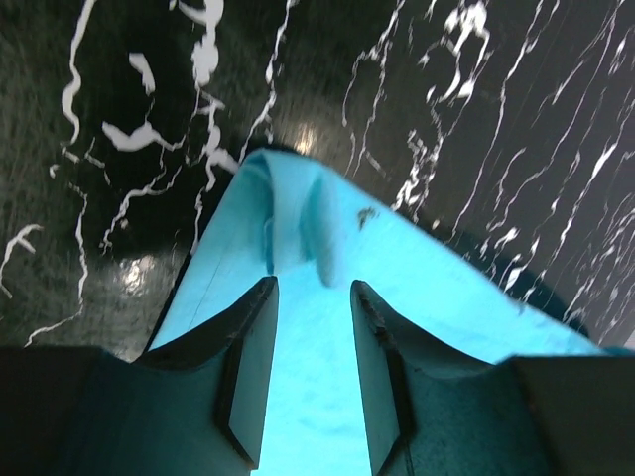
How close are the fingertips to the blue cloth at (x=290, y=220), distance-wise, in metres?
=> 0.032 metres
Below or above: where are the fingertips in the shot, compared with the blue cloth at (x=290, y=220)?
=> below
